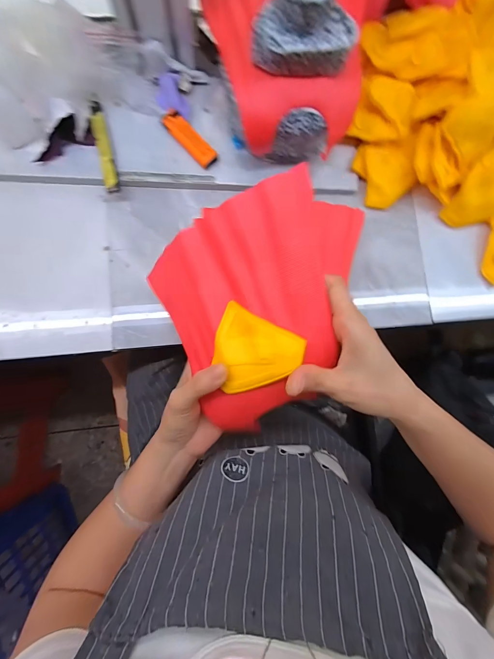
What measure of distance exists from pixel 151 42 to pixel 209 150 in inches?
5.04

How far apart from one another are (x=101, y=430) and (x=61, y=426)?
13.4 centimetres

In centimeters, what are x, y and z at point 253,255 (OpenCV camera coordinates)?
(0.5, -6.0, 24.1)

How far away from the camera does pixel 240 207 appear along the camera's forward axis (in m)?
0.235

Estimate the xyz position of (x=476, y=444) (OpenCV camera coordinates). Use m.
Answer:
(0.206, 0.103, 0.268)

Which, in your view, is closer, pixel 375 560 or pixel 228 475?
pixel 375 560

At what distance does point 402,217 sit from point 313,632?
0.432 metres

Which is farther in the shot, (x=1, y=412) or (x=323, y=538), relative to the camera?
(x=1, y=412)

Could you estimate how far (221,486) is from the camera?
0.278 metres

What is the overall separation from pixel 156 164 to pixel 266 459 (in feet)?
1.203

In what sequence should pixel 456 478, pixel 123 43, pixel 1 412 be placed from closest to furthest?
pixel 456 478 < pixel 123 43 < pixel 1 412

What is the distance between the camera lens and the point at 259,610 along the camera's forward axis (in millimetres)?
193

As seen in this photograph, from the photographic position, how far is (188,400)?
0.255m

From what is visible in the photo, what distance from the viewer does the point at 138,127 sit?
367mm

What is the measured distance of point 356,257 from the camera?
0.381 meters

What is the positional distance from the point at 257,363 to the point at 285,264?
8.2cm

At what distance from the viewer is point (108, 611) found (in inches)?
8.08

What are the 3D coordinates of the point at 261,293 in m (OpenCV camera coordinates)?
(0.012, -0.029, 0.244)

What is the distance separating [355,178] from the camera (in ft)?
1.276

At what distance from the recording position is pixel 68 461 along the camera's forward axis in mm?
1060

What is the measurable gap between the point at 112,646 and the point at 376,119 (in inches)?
21.73

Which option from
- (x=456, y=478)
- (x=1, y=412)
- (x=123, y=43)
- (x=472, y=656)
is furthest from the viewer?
(x=1, y=412)

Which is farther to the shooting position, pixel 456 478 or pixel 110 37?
pixel 110 37
